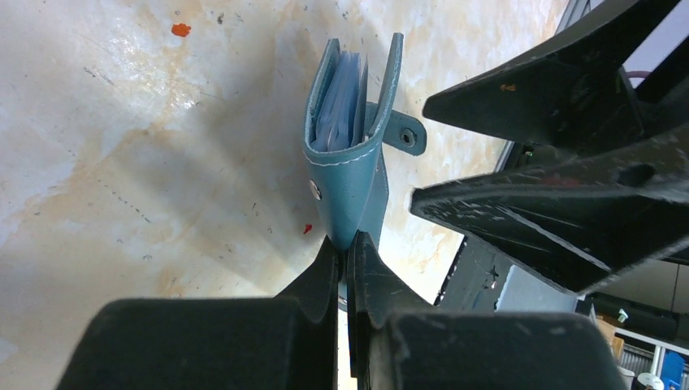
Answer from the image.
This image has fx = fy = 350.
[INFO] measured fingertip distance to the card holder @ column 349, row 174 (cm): 5
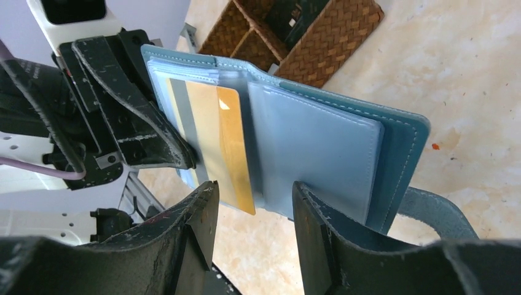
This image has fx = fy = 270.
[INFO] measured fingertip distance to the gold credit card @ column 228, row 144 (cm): 3
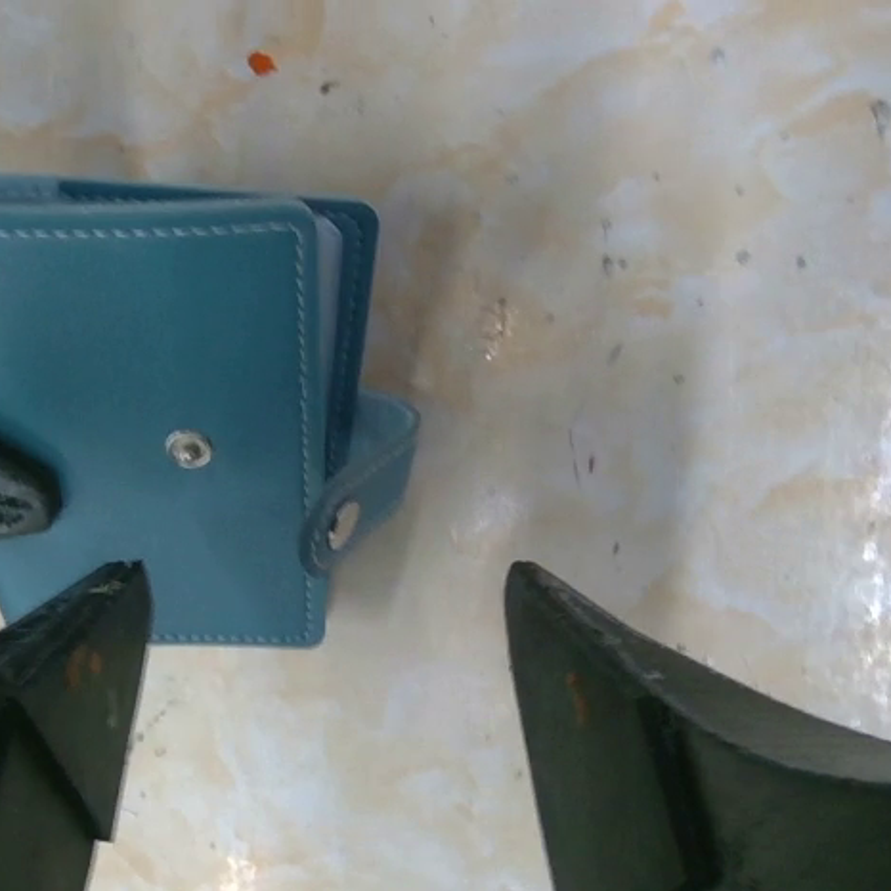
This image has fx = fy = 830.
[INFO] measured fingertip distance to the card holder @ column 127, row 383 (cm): 5
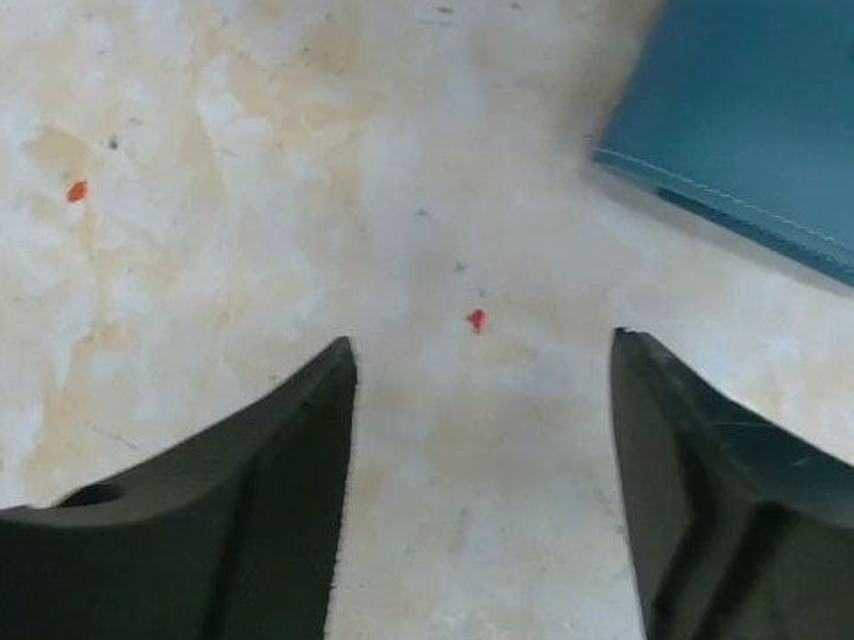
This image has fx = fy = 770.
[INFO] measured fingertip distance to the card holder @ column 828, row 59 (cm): 10
